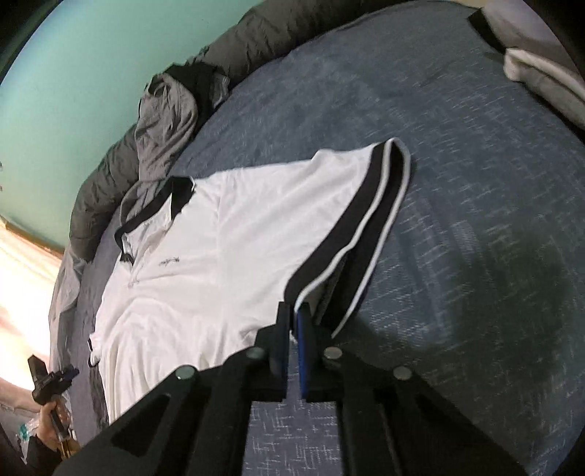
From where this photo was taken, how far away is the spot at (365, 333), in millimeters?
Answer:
Approximately 115 mm
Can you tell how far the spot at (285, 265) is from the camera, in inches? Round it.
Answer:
Approximately 6 in
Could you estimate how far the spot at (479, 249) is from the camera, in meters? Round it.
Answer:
Approximately 0.09 m
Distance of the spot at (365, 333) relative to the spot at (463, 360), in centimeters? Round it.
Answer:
Approximately 6 cm
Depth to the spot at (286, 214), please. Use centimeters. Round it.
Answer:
Approximately 18 cm
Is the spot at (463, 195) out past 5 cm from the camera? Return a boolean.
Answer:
True
